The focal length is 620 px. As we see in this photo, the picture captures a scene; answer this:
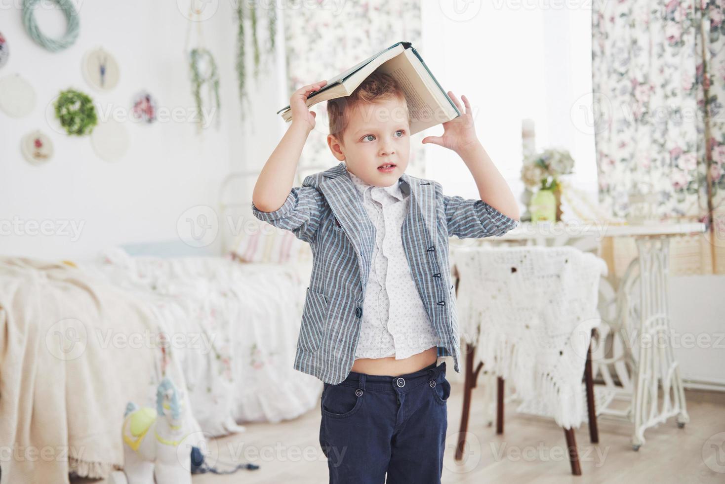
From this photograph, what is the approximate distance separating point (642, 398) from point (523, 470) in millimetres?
569

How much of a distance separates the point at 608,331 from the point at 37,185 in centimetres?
292

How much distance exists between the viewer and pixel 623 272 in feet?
8.88

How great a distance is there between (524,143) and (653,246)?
2.56 ft

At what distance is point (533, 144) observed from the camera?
281 cm

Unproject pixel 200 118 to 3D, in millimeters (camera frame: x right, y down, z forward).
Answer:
(-1039, -795, 4000)

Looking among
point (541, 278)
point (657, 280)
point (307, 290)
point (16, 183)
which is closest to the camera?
point (307, 290)

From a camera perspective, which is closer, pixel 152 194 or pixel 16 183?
pixel 16 183

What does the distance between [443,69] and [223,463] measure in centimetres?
227

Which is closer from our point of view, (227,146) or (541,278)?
(541,278)

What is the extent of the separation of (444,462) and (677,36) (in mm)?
1903

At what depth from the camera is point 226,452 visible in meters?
2.29

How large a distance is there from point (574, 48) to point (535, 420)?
5.66ft

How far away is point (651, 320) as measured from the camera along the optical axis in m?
2.25

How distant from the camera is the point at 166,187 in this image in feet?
12.7

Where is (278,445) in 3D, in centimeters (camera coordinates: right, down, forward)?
(-31, 76, 232)

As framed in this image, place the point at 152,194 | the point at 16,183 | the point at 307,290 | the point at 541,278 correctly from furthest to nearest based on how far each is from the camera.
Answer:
the point at 152,194, the point at 16,183, the point at 541,278, the point at 307,290

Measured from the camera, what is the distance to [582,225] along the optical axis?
219cm

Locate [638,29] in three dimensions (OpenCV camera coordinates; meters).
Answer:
(1.16, -0.89, 2.61)

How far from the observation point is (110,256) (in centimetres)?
320

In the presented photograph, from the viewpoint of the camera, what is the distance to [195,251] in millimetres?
4020

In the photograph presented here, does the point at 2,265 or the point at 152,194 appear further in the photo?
the point at 152,194

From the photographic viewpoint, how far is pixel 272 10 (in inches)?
153
